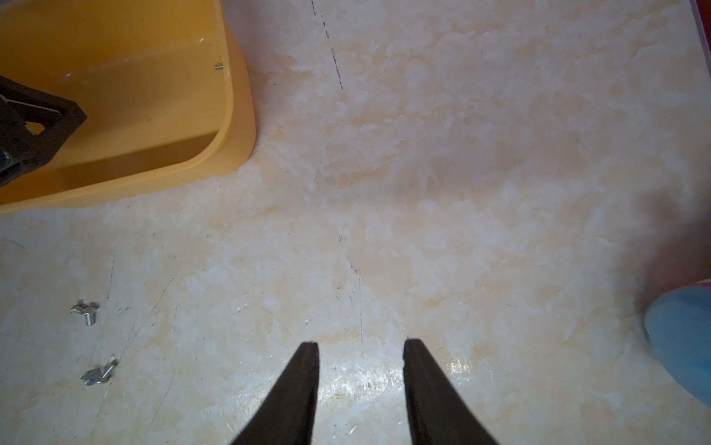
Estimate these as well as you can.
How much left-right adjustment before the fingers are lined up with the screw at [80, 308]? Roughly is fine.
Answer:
Left by 281 millimeters.
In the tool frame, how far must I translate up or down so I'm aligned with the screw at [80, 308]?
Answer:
Down by 99 millimeters.
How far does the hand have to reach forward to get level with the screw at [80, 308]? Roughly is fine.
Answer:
122 millimeters.
